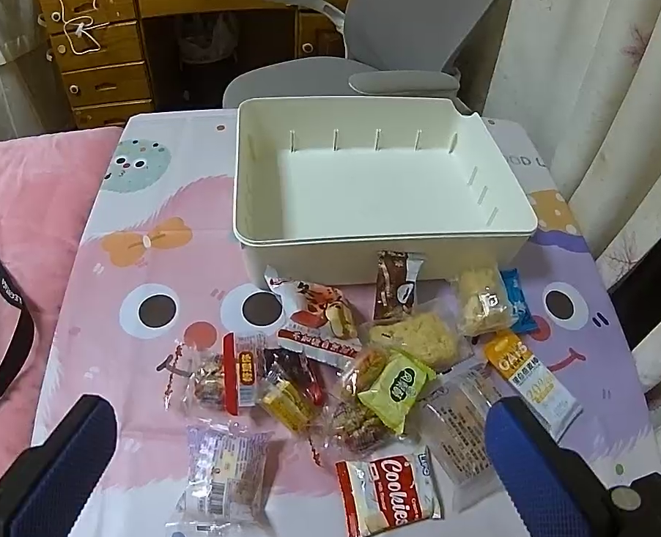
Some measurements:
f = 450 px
Tell me the distance from the viewpoint to the spot at pixel column 412, row 376. Use cm. Digits only.
=> 39.0
Checking: how far is the spot at pixel column 111, row 505 from my camera right now (cm)? Digits only.
=> 33.3
Which would the camera see as farther away: the spot at pixel column 286, row 20 or the spot at pixel column 456, row 221?
=> spot at pixel column 286, row 20
I'd like the distance from the camera to the spot at pixel column 375, row 38. Use cm. Digits only.
=> 103.9
I'd like the distance from the camera to the spot at pixel column 278, row 198. Use cm. Digits only.
=> 56.8
